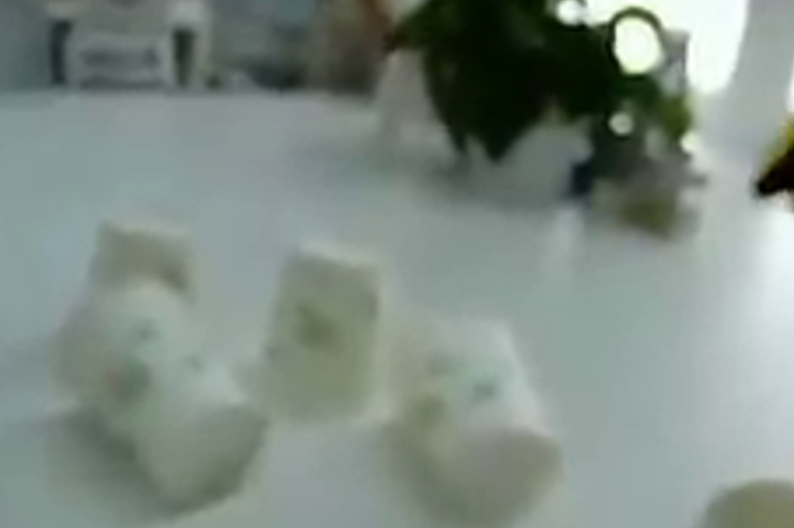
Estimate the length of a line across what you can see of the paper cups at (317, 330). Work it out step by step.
Actual size ≈ 5.9 cm
Edges: (271, 319), (379, 347)
Size in the image = √((379 - 271)² + (347 - 319)²) = 112 px
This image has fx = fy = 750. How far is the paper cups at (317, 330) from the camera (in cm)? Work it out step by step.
Distance = focal length · actual size / size in the image = 750 · 5.9 / 112 = 39.5 cm
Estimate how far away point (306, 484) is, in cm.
33.0
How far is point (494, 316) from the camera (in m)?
0.561
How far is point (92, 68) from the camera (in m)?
2.823
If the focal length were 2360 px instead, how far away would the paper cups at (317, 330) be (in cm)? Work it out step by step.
Distance = focal length · actual size / size in the image = 2360 · 5.9 / 112 = 124.3 cm
